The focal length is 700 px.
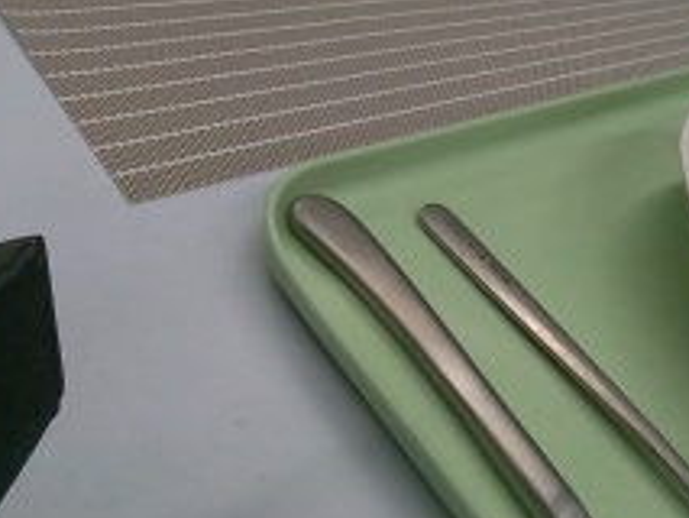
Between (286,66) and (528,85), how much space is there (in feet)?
0.38

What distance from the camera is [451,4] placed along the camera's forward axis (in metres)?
0.36

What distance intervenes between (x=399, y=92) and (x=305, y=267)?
11.7 centimetres

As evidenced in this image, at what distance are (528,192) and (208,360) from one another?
0.14m

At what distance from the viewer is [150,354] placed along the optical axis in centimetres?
17.0

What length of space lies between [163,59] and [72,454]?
0.16m

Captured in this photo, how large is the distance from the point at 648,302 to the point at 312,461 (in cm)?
13.1

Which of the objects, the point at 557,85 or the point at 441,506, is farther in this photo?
the point at 557,85

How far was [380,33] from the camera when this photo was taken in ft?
1.03

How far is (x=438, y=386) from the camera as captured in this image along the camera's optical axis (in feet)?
0.58

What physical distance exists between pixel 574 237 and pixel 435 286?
0.212 feet

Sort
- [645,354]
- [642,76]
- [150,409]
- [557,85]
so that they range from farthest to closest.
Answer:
[642,76] > [557,85] > [645,354] > [150,409]

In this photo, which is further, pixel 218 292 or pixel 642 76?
pixel 642 76

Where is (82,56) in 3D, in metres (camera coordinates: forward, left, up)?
(0.242, 0.092, 0.071)

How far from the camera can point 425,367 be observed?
0.18 m

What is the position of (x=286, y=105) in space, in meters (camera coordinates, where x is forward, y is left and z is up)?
(0.256, 0.021, 0.056)

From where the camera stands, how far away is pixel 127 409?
15.8 cm

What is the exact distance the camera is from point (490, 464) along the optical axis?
0.17 m

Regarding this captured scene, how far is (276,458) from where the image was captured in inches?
6.30

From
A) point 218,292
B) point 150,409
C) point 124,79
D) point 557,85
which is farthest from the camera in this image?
point 557,85

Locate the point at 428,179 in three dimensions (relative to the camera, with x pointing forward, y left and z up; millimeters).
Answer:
(243, -29, 27)

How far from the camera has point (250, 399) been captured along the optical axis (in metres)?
0.17

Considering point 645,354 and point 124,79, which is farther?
point 124,79
